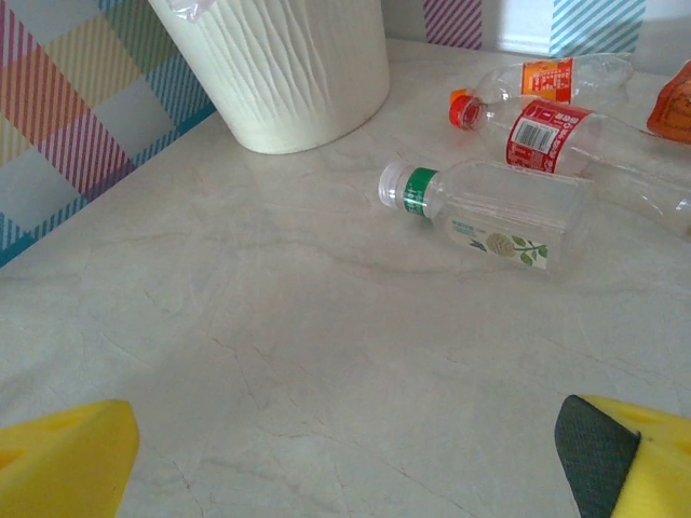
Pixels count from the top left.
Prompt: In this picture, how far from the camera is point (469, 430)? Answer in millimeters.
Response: Estimated at 260 mm.

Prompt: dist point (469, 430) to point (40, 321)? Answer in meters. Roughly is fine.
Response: Just about 0.43 m.

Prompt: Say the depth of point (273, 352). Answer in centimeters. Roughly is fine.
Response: About 34 cm from the camera.

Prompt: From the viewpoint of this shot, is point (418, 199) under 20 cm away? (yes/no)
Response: No.

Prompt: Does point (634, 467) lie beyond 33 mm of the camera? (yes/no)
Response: Yes.

